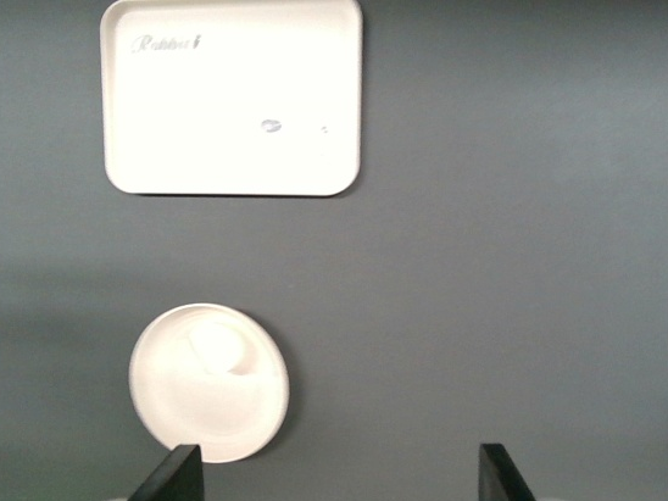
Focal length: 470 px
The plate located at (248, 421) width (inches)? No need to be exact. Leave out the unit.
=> 8
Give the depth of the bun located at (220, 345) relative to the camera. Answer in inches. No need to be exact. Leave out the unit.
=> 23
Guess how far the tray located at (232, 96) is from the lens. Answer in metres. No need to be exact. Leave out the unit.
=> 0.54
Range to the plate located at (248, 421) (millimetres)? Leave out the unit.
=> 583
